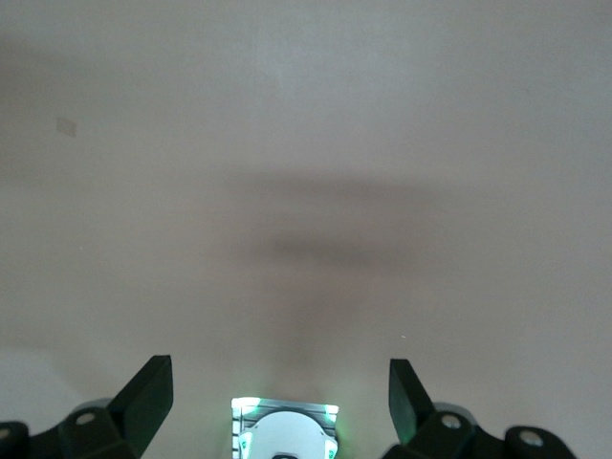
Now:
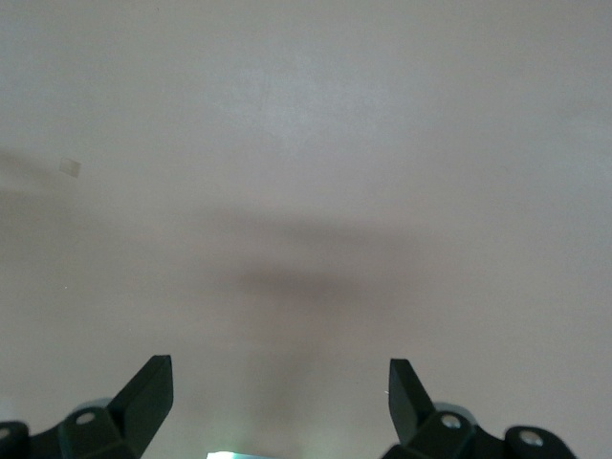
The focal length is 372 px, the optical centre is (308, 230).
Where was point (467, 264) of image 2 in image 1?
[485, 201]
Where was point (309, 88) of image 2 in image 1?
[301, 17]
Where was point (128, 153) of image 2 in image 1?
[121, 108]
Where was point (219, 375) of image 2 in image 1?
[236, 326]
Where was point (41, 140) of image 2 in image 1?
[35, 101]
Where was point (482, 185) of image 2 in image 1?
[501, 111]
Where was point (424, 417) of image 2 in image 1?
on the gripper
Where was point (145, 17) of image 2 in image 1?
out of view
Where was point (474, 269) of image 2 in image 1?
[494, 206]
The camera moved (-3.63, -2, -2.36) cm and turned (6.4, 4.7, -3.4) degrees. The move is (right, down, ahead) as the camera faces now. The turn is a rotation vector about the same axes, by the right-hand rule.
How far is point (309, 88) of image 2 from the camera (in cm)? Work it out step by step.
In image 1: (301, 17)
Lens distortion: small
Corrected for the turn = (301, 17) rotated by (-6.4, -4.7, 3.4) degrees = (282, 68)
Parallax in x = 282 - 309 = -27 px
Pixels from centre = 282 - 308 = -26 px
Depth = (focal length × move right - pixels from centre × move ahead) / parallax = (372 × (-3.63) - (-26) × (-2.36)) / (-27) = (-1350.36 - 61.36) / (-27) = -1411.72 / (-27) = 52.3 cm
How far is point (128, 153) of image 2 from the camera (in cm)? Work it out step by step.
In image 1: (121, 108)
Lens distortion: small
Corrected for the turn = (121, 108) rotated by (-6.4, -4.7, 3.4) degrees = (94, 136)
Parallax in x = 94 - 128 = -34 px
Pixels from centre = 94 - 308 = -214 px
Depth = (focal length × move right - pixels from centre × move ahead) / parallax = (372 × (-3.63) - (-214) × (-2.36)) / (-34) = (-1350.36 - 505.04) / (-34) = -1855.4 / (-34) = 54.6 cm
